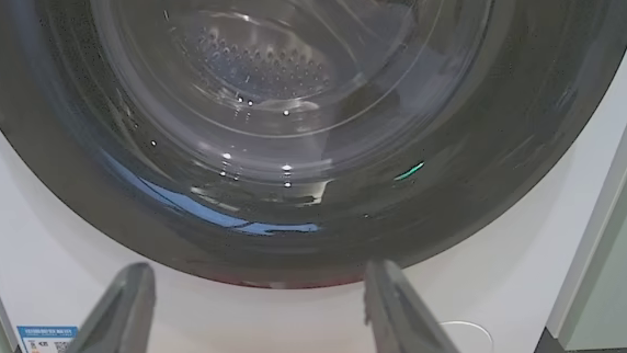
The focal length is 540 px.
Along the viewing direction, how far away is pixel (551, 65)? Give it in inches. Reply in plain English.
Pixel (551, 65) appears at a camera distance of 16.6 in.
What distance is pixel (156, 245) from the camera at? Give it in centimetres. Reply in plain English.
Relative to the camera, pixel (156, 245) sits at a depth of 47.3 cm.
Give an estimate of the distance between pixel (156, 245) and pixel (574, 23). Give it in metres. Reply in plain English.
Measured point to point, pixel (156, 245) and pixel (574, 23) are 0.376 m apart.
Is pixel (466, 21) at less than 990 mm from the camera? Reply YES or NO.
YES
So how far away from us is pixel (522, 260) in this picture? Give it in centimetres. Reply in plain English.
From the viewpoint of this photo, pixel (522, 260) is 57.2 cm away.
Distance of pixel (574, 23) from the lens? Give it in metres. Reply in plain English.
Pixel (574, 23) sits 0.406 m from the camera.
